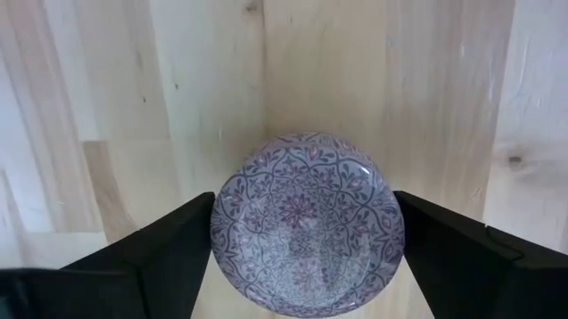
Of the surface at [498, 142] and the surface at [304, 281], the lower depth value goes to the surface at [304, 281].
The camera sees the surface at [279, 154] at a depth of 3.4 inches.
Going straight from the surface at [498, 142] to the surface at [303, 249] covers 3.6 inches.
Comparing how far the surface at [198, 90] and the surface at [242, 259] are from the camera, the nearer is the surface at [242, 259].
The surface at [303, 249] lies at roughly 3.6 inches from the camera.
